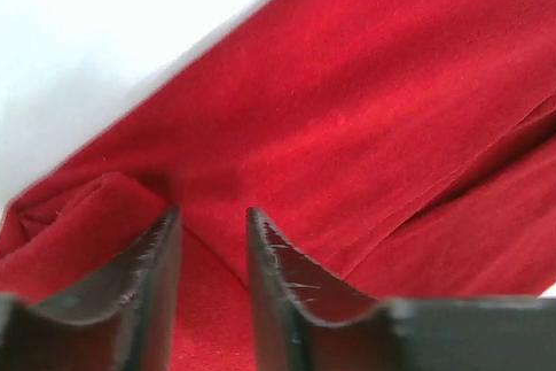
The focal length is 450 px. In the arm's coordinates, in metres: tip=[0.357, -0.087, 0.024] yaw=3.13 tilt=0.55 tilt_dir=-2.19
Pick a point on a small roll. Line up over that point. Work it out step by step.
Small roll: at (63, 231)
Where the gripper would land: (202, 207)
Error right in the image ≈ -0.046 m
Error up in the image ≈ 0.006 m (measured parallel to the ground, though from here the point appears below the landing spot)
Image right, in the arm's axes = (cos(yaw), sin(yaw)) = (cos(3.13), sin(3.13)) = (-1.000, 0.012)
Image up, in the arm's axes = (-sin(yaw), cos(yaw)) = (-0.012, -1.000)
Move = error right · image right + error up · image up = -0.046 · (-1.000, 0.012) + 0.006 · (-0.012, -1.000) = (0.046, -0.007) m
Goal = tip + move = (0.357, -0.087) + (0.046, -0.007) = (0.403, -0.094) m
Distance to move = √(0.046² + (-0.007)²) = 0.047 m
Lined up to begin with (within 0.02 m)? 0.047 ≥ 0.02, so no
